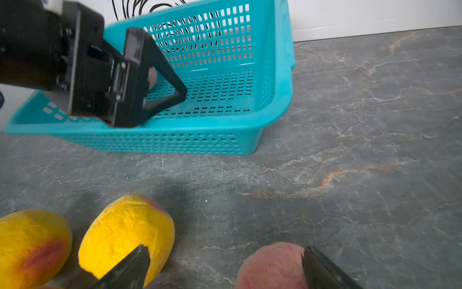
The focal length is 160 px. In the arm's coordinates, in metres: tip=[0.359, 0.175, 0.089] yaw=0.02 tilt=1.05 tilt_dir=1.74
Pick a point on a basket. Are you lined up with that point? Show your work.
Basket: at (225, 140)
Where the gripper would land, going straight down: (252, 244)
Offset right in the image ≈ -0.019 m
Offset up in the image ≈ 0.093 m
Image right, in the arm's axes = (cos(yaw), sin(yaw)) = (cos(0.02), sin(0.02)) = (1.000, 0.020)
Image up, in the arm's axes = (-sin(yaw), cos(yaw)) = (-0.020, 1.000)
Move = offset right × image right + offset up × image up = -0.019 × (1.000, 0.020) + 0.093 × (-0.020, 1.000) = (-0.021, 0.093) m
Target = tip + move = (0.359, 0.175) + (-0.021, 0.093) = (0.338, 0.268) m
Length of the move = √((-0.021)² + 0.093²) = 0.095 m
Lined up (within 0.02 m)? 0.095 ≥ 0.02, so no
